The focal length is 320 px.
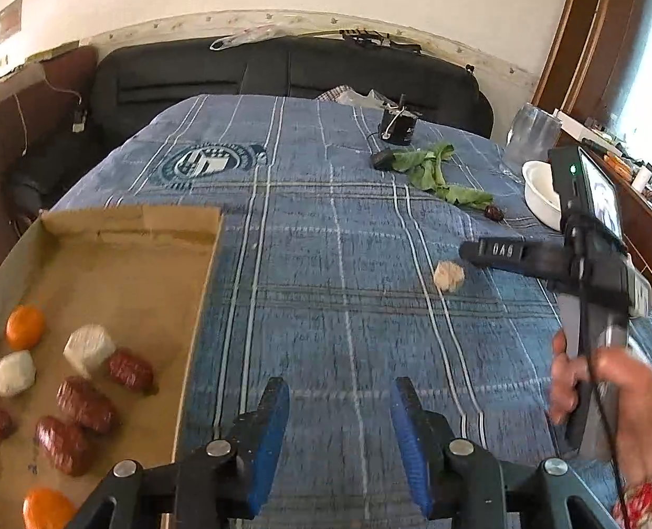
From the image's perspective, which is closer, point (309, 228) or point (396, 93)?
point (309, 228)

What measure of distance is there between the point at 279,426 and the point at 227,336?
12.6 cm

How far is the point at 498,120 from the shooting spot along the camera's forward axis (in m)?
1.381

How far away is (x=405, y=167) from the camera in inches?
16.83

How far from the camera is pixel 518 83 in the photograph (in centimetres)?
124.4

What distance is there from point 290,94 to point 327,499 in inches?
52.26

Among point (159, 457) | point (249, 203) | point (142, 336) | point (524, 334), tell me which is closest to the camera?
point (159, 457)

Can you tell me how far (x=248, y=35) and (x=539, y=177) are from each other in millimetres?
1236

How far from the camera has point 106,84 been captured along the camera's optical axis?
1.093m

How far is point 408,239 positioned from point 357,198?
0.077 meters

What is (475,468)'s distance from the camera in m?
0.060

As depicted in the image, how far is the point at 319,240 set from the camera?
0.967 ft

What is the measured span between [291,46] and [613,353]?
1.399 m

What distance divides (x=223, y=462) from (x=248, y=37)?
4.778 feet

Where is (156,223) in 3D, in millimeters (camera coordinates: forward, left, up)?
(250, 145, 38)

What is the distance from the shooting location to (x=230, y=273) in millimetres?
253

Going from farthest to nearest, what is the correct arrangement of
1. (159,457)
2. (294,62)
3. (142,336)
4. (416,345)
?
1. (294,62)
2. (416,345)
3. (142,336)
4. (159,457)

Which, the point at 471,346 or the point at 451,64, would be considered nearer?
the point at 471,346

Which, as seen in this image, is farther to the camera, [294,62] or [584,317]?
[294,62]

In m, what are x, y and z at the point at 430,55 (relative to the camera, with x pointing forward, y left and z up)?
(1.233, -0.469, 1.003)

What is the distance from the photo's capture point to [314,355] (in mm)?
209

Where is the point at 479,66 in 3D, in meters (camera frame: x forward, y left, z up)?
(1.230, -0.720, 0.992)

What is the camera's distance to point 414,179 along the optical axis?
414 mm
